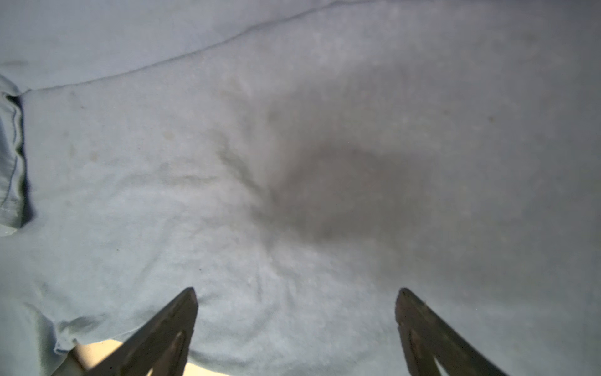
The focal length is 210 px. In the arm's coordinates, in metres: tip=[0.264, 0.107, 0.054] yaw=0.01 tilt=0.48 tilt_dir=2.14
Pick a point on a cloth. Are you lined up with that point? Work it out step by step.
Cloth: pixel (368, 150)
Going straight down, the gripper lands at: (312, 266)
Offset right in the picture ≈ 0.033 m
Offset up in the picture ≈ 0.067 m
Picture right, in the arm's axes = (cos(yaw), sin(yaw)) = (cos(0.01), sin(0.01)) = (1.000, 0.010)
Picture up, in the arm's axes = (-sin(yaw), cos(yaw)) = (-0.010, 1.000)
Move = offset right × picture right + offset up × picture up = 0.033 × (1.000, 0.010) + 0.067 × (-0.010, 1.000) = (0.032, 0.067) m
Target = tip + move = (0.264, 0.107) + (0.032, 0.067) = (0.296, 0.174) m
Distance to move = √(0.032² + 0.067²) = 0.074 m
Lined up (within 0.02 m)? 0.074 ≥ 0.02, so no
